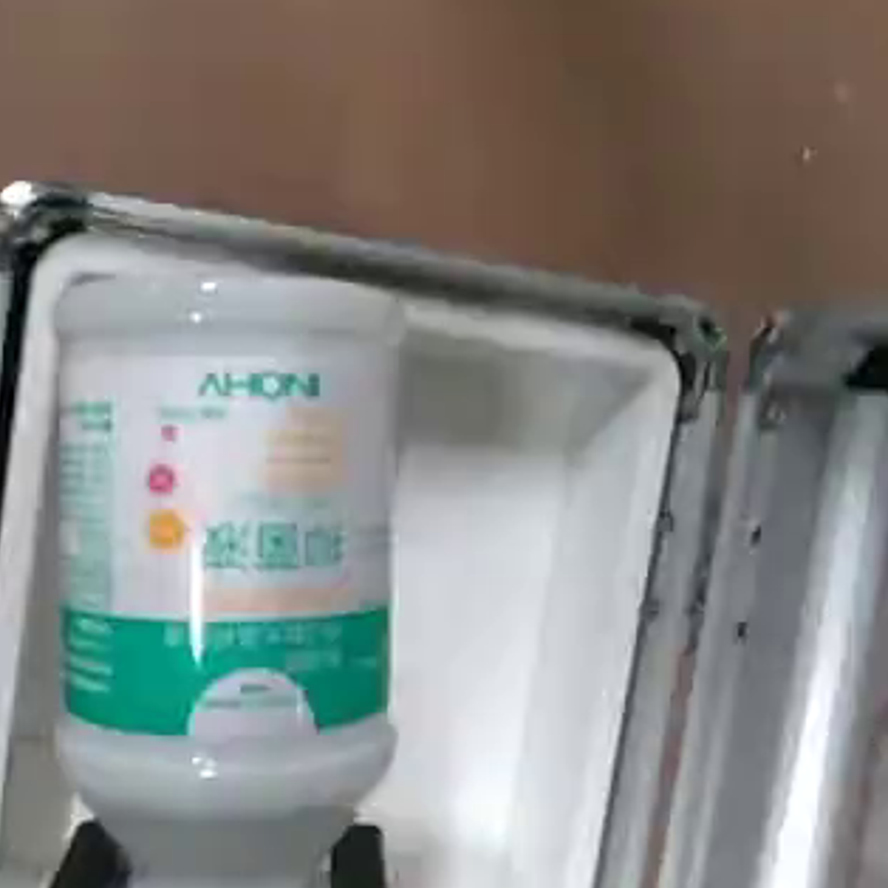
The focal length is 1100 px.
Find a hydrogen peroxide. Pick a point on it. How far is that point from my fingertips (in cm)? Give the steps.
Where the fingertips would meet: pixel (232, 880), depth ≈ 15.6 cm
Hydrogen peroxide: pixel (224, 581), depth ≈ 12.8 cm
Ahead = object depth − fingertip depth = 12.8 − 15.6 = -2.8 cm
Right of the fingertips ≈ 0.1 cm
Down from the fingertips ≈ -4.4 cm
Straight-line distance = √(ahead² + right² + down²) = √((-2.8)² + 0.1² + (-4.4)²) = 5.2 cm
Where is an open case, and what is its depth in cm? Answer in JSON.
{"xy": [516, 564], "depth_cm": 28.1}
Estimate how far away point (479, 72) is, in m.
0.34
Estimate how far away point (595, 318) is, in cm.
24.3
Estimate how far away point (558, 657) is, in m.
0.27
